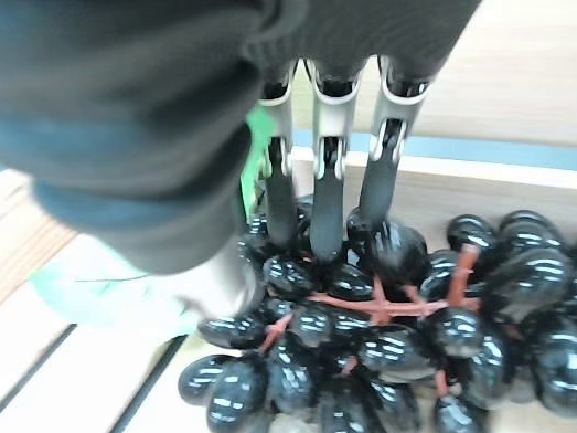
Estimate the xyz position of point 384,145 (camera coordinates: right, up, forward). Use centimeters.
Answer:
(3.4, 2.5, 12.7)

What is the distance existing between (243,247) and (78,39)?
0.403ft

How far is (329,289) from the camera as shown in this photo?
141 mm

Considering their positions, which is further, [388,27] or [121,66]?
[388,27]

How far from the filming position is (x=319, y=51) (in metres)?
0.071

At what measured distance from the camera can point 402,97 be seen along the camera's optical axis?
0.379ft

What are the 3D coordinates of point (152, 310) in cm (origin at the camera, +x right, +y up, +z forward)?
(-6.7, -4.6, 16.7)

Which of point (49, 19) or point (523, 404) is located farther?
point (523, 404)

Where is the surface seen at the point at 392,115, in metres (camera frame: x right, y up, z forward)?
(0.035, 0.033, 0.121)

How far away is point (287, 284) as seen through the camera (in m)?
0.142

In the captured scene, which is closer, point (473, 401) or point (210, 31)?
point (210, 31)

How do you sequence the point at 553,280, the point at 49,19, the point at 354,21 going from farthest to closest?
the point at 553,280, the point at 354,21, the point at 49,19

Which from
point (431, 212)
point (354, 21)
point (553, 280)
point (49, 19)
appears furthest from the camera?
point (431, 212)

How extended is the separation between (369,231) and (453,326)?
0.046 meters

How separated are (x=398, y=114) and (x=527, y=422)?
0.414 ft

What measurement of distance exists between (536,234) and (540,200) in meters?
0.016

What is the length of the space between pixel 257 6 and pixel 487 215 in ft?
0.459

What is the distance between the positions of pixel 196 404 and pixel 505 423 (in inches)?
4.78

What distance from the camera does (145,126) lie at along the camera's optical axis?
0.048 m

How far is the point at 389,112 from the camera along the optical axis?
12.0 cm

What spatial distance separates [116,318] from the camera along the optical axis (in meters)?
0.169

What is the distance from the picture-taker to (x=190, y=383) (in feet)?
0.434

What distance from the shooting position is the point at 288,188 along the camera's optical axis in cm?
13.9
